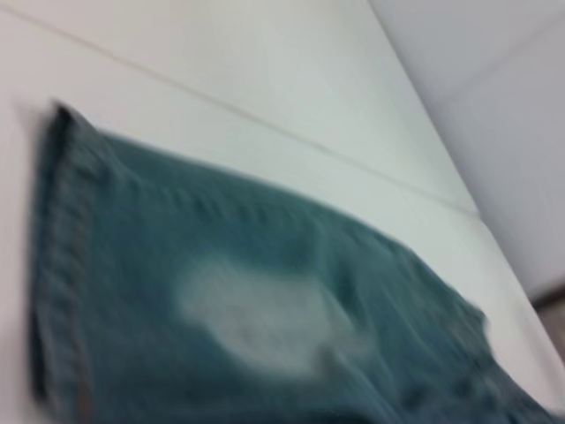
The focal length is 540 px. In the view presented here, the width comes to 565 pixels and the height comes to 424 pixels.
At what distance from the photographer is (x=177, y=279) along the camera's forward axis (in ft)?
1.04

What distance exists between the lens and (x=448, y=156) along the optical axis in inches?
39.00

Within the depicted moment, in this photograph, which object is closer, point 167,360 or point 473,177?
point 167,360

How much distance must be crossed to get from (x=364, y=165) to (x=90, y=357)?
467mm

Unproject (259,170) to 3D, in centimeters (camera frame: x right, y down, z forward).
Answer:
(-1.5, -3.9, 46.7)

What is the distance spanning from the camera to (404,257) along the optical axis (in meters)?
0.55

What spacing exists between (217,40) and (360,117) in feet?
0.89

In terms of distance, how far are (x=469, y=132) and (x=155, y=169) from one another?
797mm

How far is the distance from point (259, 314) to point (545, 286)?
723 mm

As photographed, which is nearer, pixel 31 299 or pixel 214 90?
pixel 31 299

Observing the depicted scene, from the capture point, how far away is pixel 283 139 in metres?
0.53

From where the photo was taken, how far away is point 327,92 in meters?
0.69

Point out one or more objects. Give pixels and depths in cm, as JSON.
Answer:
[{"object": "grey wall", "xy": [494, 80], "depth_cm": 98.8}, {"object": "hem", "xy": [57, 265], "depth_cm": 26.7}]

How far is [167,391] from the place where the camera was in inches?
10.21

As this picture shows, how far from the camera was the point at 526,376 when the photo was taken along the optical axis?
2.218 ft

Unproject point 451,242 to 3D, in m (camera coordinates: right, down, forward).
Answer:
(0.239, 0.038, 0.740)

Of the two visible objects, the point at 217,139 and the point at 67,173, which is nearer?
the point at 67,173

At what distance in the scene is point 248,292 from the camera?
1.170 feet
